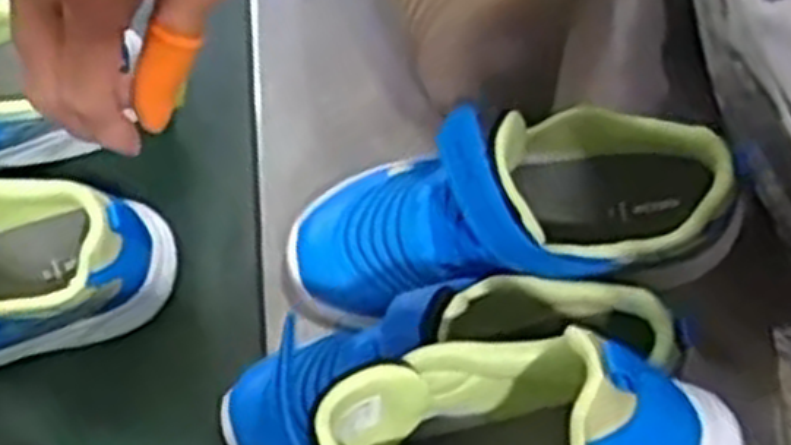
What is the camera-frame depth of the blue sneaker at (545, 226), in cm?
54.2
